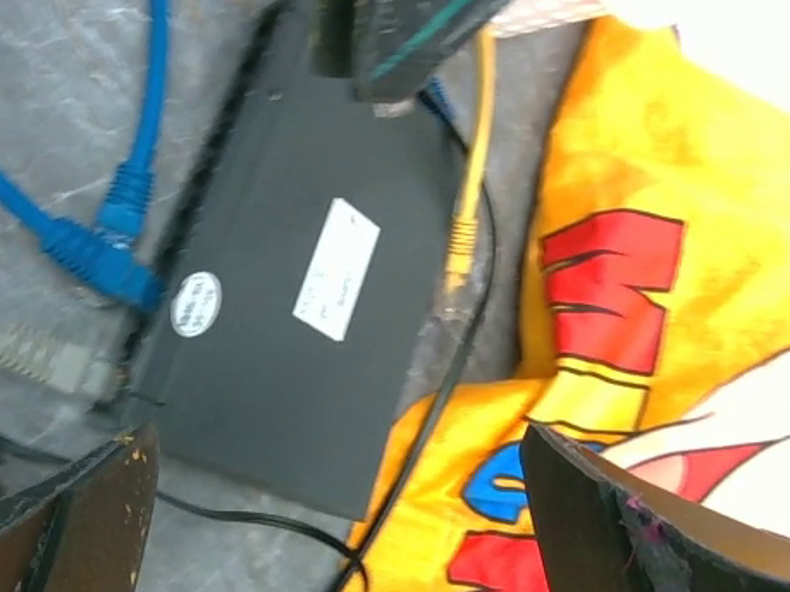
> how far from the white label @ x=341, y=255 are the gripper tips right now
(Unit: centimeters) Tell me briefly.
Close to 10.1 cm.
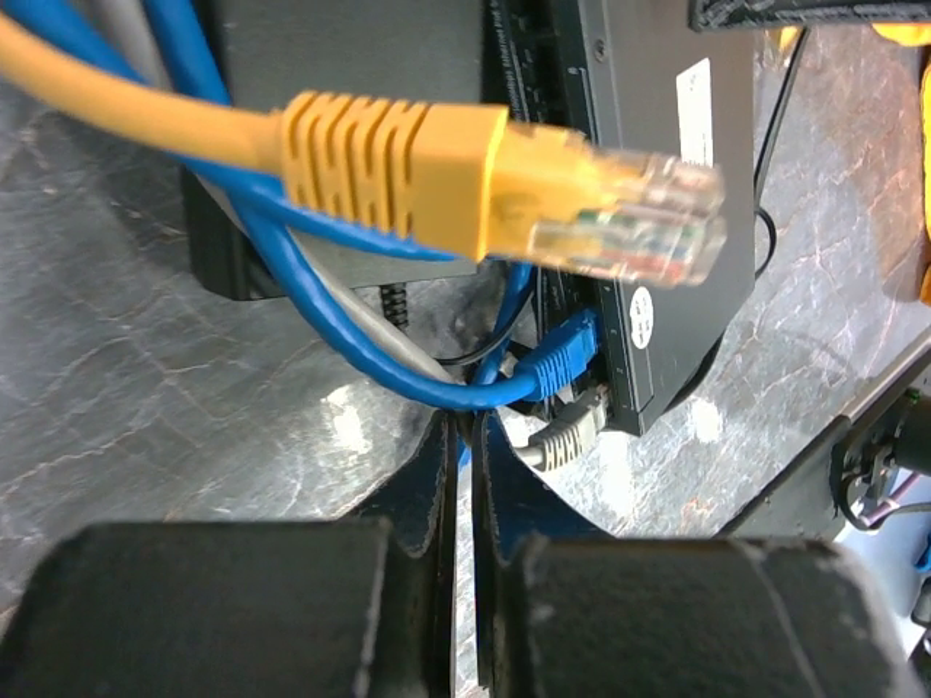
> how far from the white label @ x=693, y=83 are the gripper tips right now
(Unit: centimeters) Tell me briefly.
Close to 11.9 cm.
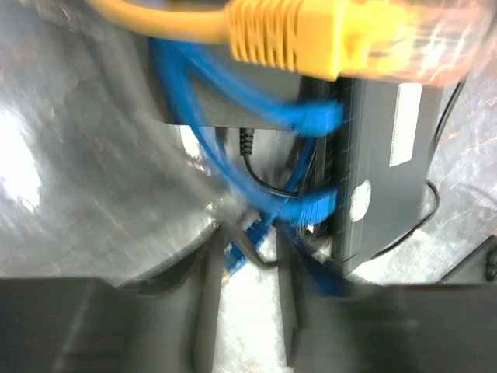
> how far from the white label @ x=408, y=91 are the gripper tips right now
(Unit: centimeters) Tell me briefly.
Close to 11.4 cm.
